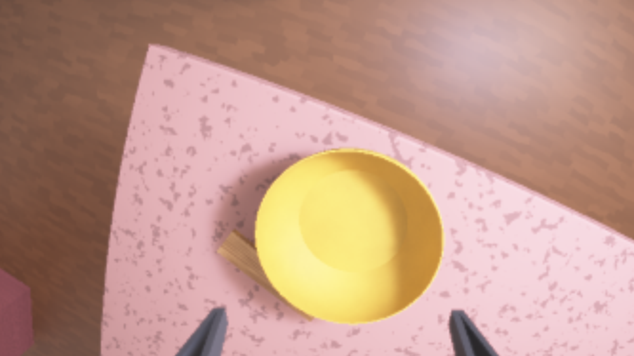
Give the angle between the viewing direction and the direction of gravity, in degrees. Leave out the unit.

17

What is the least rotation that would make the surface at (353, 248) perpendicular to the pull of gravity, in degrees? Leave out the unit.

0

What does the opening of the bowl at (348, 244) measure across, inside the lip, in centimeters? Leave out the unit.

14

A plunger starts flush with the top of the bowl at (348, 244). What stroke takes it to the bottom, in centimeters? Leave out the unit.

4

